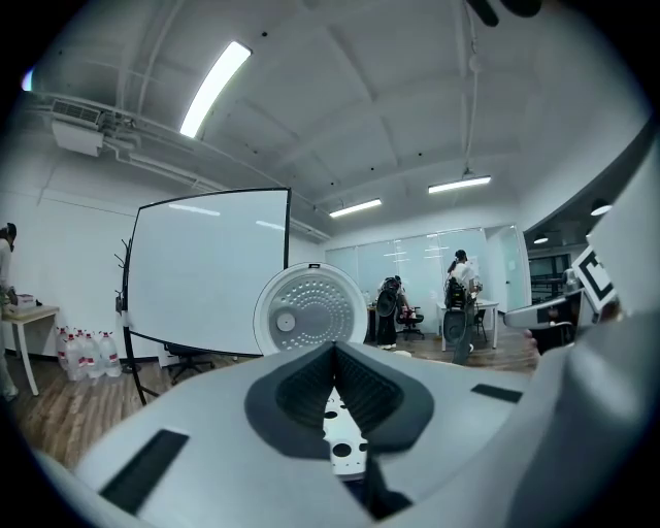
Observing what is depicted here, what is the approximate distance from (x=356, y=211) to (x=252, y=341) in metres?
4.548

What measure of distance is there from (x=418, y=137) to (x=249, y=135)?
3.084 meters

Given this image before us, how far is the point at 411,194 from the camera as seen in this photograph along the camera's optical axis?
3.729 m

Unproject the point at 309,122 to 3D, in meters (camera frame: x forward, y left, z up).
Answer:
(2.013, 0.353, 2.384)

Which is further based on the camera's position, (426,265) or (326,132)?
(426,265)

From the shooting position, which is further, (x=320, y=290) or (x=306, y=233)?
(x=306, y=233)

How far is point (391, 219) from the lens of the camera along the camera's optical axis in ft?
13.098

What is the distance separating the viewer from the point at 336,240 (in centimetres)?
483.1

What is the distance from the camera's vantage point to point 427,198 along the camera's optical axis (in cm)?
350.4

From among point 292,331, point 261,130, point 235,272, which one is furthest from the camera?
point 261,130

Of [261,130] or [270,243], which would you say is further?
[261,130]

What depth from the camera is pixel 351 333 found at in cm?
36.8

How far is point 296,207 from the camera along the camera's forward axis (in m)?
4.014

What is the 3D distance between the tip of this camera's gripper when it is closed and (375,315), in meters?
3.457

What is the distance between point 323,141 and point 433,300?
409.5 cm

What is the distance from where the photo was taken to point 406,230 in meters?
3.746

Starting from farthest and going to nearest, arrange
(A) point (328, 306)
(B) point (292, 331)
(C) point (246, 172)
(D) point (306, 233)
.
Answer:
(D) point (306, 233), (C) point (246, 172), (A) point (328, 306), (B) point (292, 331)

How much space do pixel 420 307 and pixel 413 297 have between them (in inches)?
11.82

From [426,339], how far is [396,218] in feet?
10.069

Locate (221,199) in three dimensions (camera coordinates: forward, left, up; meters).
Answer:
(0.731, 0.621, 0.376)

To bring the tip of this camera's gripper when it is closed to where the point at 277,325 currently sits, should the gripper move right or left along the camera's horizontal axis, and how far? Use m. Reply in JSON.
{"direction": "left", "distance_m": 0.120}

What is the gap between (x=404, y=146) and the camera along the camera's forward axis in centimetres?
245.1

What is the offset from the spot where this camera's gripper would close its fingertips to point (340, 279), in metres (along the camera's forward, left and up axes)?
(0.270, -0.016, 0.019)

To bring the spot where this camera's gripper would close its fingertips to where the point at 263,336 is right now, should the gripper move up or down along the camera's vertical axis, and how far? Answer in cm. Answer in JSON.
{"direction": "down", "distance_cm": 9.3}

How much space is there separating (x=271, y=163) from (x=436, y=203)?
159.55 inches

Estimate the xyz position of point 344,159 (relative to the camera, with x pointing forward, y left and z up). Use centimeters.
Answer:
(289.5, -28.9, 225.6)

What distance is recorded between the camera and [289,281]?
0.340m
